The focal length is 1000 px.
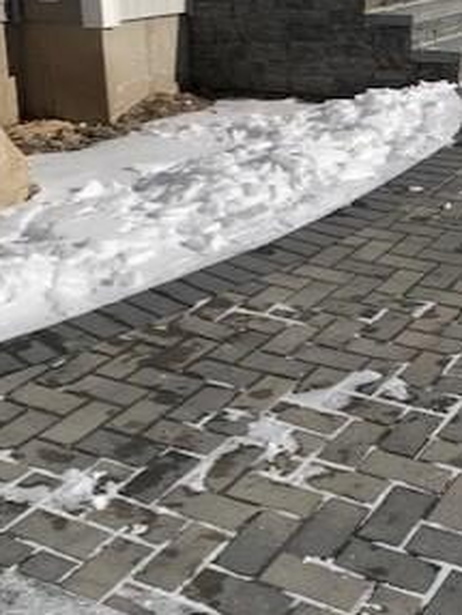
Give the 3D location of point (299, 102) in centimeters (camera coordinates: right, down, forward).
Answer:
(46, -136, 654)

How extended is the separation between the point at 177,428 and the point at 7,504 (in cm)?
48

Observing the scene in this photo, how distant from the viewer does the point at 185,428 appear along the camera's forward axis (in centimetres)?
267

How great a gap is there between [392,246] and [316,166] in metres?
1.00

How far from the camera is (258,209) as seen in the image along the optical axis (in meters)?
4.24

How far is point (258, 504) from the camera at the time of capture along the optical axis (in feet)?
7.62

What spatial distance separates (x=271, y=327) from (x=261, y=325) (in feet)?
0.13

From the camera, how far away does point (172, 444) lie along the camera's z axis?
260cm

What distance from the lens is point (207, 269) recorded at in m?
3.71

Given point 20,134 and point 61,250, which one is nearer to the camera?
point 61,250

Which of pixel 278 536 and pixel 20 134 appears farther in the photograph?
pixel 20 134

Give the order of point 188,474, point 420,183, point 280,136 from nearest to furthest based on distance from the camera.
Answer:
1. point 188,474
2. point 420,183
3. point 280,136

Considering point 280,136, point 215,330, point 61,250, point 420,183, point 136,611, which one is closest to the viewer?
point 136,611

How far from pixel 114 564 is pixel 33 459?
1.70 feet

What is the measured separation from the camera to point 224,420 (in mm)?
2700

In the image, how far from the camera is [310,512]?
7.48 feet

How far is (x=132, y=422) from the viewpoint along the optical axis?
2721mm

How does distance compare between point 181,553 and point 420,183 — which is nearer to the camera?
point 181,553

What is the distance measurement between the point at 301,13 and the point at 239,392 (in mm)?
4263

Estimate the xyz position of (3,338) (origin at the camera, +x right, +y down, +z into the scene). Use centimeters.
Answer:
(-71, 9, 324)

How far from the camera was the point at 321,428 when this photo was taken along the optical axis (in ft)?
8.59

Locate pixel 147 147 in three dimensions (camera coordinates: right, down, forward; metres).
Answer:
(-0.46, -0.90, 5.60)

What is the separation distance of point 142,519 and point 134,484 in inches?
5.6
